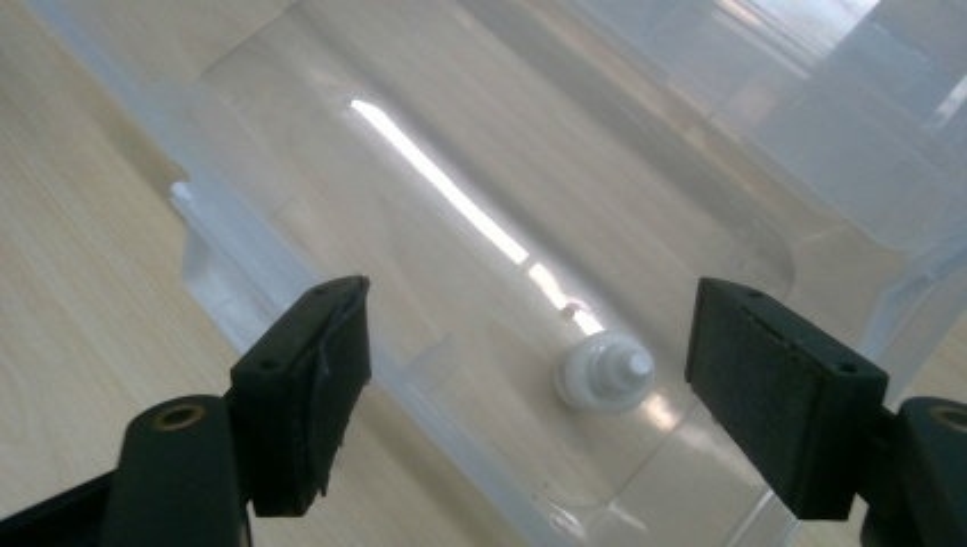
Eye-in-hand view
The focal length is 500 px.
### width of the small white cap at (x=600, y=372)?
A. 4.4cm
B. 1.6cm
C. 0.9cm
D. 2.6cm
A

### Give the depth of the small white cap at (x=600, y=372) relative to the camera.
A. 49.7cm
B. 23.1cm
B

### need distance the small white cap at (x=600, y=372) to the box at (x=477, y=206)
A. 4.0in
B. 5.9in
A

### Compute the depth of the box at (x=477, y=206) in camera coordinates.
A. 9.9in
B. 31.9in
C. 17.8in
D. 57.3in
A

